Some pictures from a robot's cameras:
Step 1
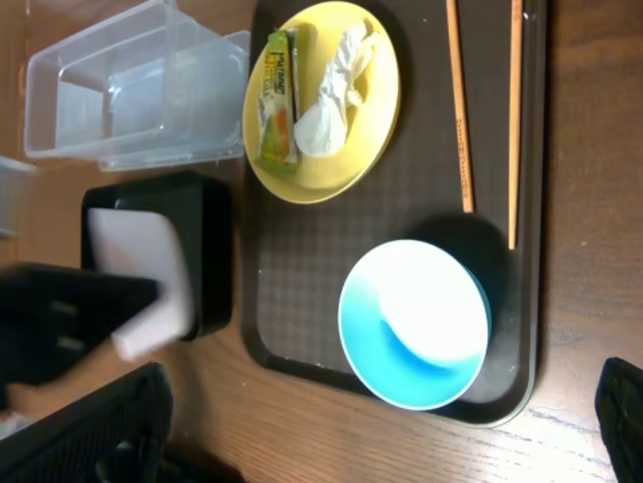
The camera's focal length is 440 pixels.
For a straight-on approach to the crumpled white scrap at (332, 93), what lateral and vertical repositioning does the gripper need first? 3.8 cm left / 3.1 cm up
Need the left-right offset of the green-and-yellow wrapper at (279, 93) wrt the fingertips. 9.6 cm left
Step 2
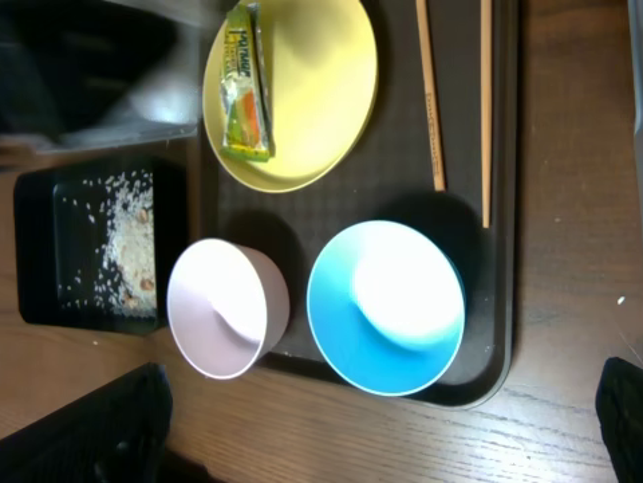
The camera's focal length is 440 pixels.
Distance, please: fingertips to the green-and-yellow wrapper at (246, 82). 35.8 cm
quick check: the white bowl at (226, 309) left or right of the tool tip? left
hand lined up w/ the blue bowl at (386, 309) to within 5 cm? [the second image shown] no
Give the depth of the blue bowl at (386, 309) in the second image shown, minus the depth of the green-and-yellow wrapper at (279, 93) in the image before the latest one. -8.2 cm
